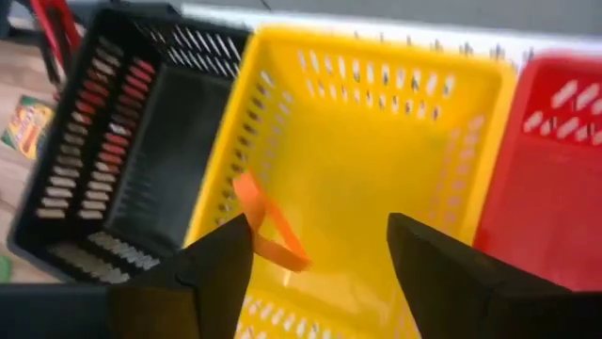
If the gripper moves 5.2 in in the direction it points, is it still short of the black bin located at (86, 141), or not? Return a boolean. false
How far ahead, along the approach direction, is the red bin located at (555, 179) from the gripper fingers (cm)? 4.7 cm along the approach axis.
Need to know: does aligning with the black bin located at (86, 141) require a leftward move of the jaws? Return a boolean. true
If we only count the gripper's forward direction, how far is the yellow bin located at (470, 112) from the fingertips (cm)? It's 4.3 cm.
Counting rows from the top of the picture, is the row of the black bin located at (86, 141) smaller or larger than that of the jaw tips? The row number is smaller for the black bin located at (86, 141).
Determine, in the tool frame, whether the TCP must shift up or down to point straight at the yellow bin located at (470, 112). It's up in the gripper's frame.
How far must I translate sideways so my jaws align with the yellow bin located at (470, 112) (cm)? Approximately 6.8 cm right.
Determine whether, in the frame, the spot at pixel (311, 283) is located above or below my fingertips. In the frame, the spot at pixel (311, 283) is below the fingertips.
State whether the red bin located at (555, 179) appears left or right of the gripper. Looks like right.
